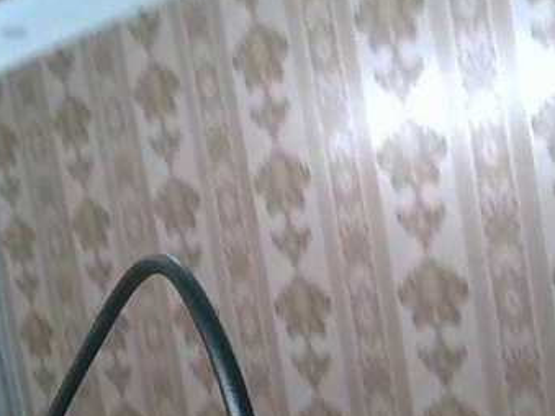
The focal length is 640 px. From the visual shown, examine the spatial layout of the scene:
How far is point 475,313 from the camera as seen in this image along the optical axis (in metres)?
0.59

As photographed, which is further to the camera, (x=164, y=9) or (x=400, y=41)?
(x=164, y=9)

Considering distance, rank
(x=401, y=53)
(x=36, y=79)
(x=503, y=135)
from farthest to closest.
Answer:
(x=36, y=79) → (x=401, y=53) → (x=503, y=135)

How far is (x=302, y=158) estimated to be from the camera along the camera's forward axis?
0.67 meters

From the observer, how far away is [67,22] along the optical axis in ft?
10.90

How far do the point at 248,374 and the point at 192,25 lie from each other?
15.57 inches

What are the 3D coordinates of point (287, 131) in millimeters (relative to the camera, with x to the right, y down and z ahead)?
(10, -78, 680)

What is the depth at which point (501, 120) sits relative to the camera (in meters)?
0.58

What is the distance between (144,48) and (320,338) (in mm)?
391

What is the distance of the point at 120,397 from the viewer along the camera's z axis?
0.81m

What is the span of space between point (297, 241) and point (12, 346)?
490mm

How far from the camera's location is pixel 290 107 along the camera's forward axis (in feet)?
2.22

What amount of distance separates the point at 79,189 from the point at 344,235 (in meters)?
0.37

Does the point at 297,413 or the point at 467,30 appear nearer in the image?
the point at 467,30

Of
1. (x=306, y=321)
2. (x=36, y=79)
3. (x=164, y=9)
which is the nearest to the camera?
(x=306, y=321)

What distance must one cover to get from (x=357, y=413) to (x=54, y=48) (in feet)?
1.92

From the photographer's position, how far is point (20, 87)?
86.1cm

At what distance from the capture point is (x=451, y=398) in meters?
0.61

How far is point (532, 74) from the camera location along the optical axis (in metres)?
0.57

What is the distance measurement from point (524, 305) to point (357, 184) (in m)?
0.19

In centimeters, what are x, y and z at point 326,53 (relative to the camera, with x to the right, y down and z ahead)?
(4.8, -15.1, 65.6)

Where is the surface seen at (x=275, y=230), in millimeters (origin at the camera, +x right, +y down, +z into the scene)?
(-2, 25, 691)

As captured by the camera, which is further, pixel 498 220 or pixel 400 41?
pixel 400 41
